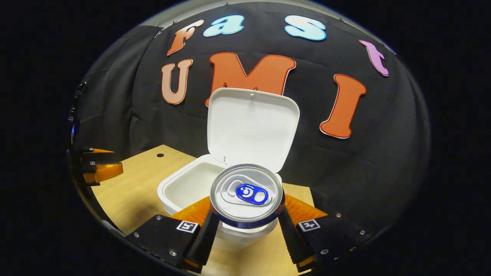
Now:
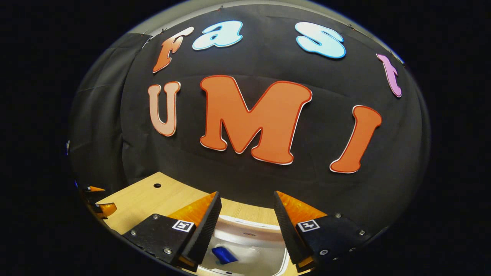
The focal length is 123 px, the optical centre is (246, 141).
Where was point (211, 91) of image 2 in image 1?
[218, 63]
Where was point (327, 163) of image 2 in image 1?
[317, 123]
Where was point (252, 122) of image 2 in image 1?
[249, 84]
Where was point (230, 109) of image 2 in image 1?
[232, 75]
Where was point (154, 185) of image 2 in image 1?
[157, 155]
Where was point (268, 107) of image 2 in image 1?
[261, 73]
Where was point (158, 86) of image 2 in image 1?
[172, 64]
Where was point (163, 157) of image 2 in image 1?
[169, 128]
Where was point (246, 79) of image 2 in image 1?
[245, 54]
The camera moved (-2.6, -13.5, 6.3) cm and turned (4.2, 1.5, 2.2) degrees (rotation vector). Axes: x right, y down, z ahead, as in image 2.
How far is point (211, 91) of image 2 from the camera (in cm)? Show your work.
Same point in image 1: (218, 63)
Lens distortion: too large to triangulate
Depth ≈ 34.0 cm
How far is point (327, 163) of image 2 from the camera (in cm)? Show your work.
Same point in image 1: (317, 123)
Lens distortion: too large to triangulate
Depth ≈ 33.7 cm
